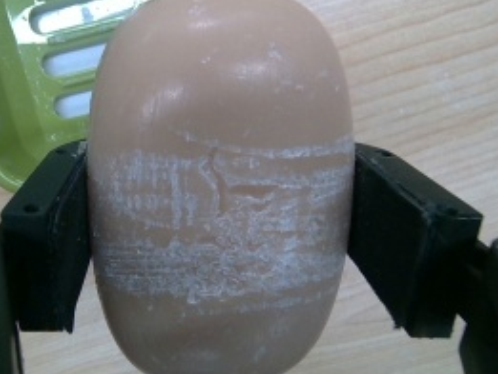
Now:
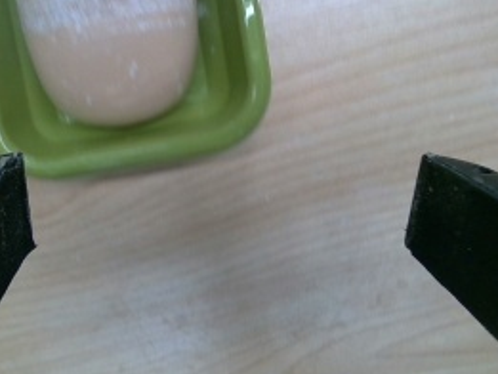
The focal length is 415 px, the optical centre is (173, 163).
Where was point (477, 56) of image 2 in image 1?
[422, 55]
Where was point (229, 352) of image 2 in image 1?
hidden
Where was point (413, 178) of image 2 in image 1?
hidden
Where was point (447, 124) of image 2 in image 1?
[398, 118]
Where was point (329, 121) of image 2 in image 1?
hidden
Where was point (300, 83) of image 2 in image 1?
hidden
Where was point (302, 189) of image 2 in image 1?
hidden
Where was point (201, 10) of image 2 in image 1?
hidden
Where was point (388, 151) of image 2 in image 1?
hidden
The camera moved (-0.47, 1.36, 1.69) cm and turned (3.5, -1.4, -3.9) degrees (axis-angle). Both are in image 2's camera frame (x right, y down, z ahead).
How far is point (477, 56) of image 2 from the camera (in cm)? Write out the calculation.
Same point in image 1: (422, 55)
Lens distortion: small
Without the rotation = (422, 55) rotated by (-3.5, 1.4, 3.9) degrees = (439, 98)
Parallax in y = 98 - 56 = 42 px
Pixels from centre = 98 - 163 = -65 px
Depth = (focal length * move down - pixels from centre * move ahead) / parallax = (415 * 1.36 - (-65) * 1.69) / 42 = (564.4 - (-109.85)) / 42 = 674.25 / 42 = 16.1 cm
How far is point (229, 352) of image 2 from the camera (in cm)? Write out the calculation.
Same point in image 1: hidden, so can't triangulate
Depth: about 17.7 cm
